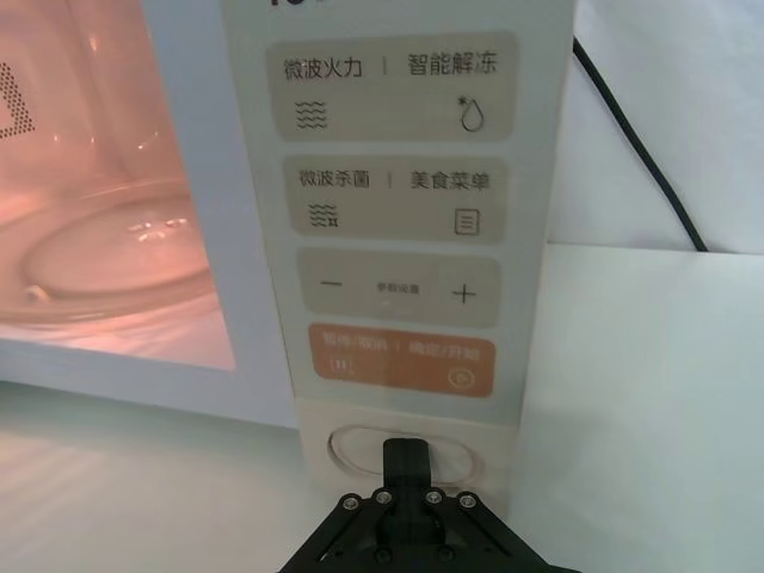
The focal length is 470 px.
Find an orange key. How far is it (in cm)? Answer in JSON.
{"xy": [400, 361], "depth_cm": 15.0}
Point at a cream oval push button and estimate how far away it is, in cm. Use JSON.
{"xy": [359, 448], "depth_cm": 17.5}
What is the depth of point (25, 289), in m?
0.287
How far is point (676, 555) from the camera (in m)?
0.180
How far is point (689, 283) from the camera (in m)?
0.353
